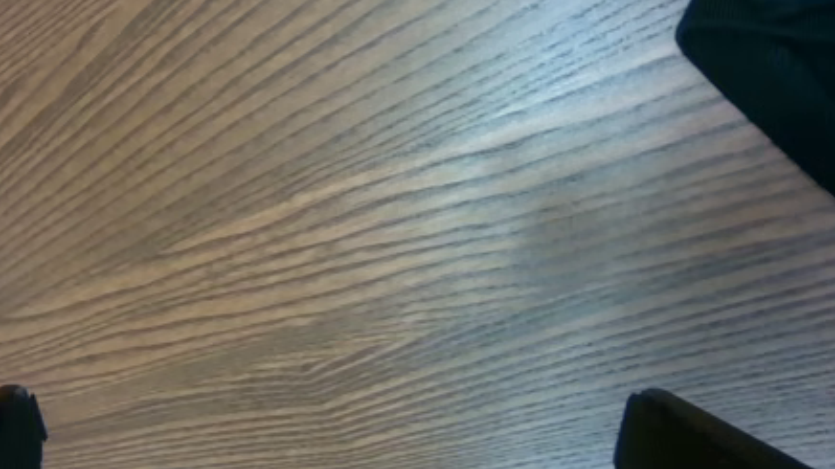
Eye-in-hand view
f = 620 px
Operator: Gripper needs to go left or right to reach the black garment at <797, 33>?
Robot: Right
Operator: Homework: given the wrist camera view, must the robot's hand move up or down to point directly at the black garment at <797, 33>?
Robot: Up
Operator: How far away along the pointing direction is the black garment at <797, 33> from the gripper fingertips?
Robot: 11 centimeters
